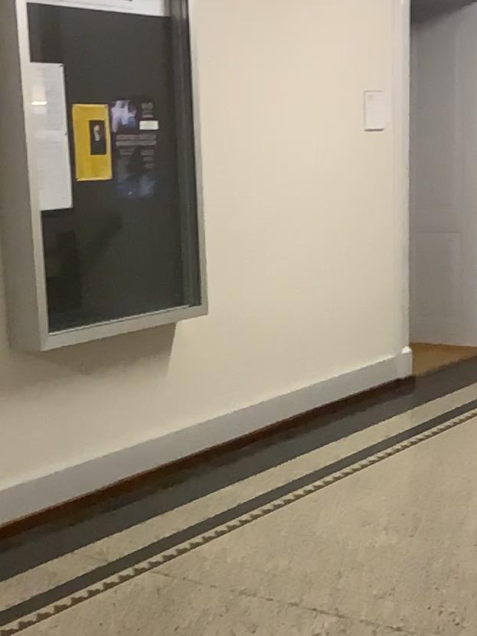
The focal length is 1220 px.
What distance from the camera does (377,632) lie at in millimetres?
3705

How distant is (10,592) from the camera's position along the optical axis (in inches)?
162

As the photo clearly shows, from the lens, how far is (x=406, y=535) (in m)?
4.59

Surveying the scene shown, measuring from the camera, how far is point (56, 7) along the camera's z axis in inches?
195
